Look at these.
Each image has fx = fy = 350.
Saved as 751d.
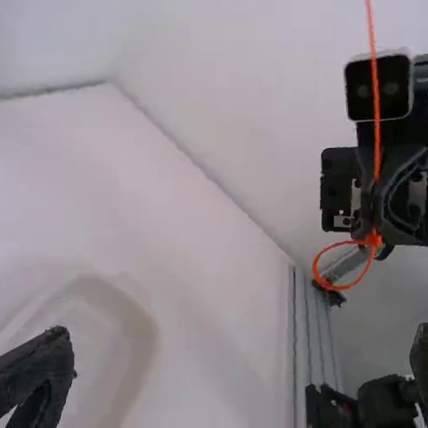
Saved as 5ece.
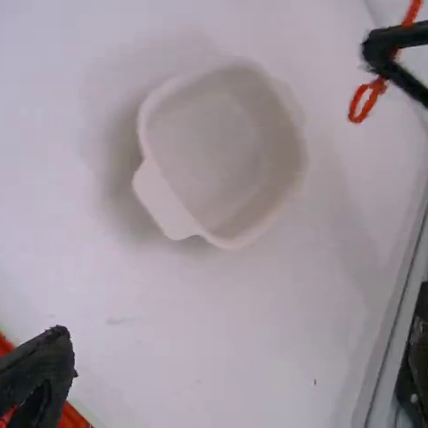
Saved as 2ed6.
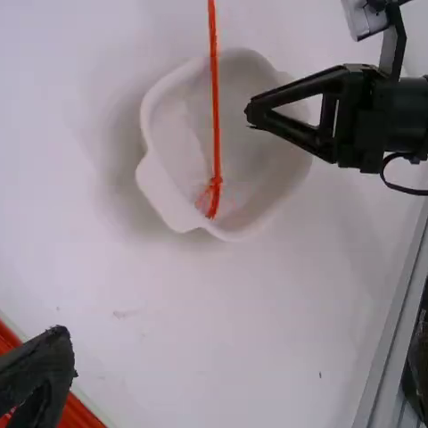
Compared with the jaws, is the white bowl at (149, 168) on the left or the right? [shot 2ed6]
Left
